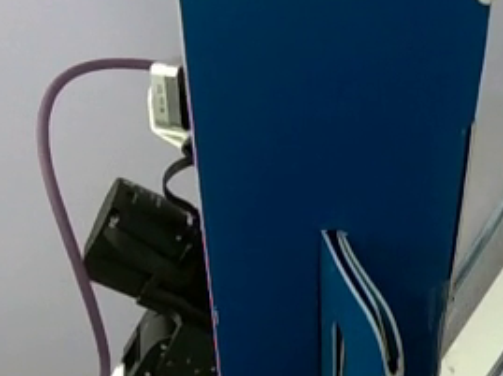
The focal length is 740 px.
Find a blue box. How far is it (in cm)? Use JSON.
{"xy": [333, 2], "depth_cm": 7.5}
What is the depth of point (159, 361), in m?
0.53
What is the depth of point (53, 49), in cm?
71.0
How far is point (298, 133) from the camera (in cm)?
8.4
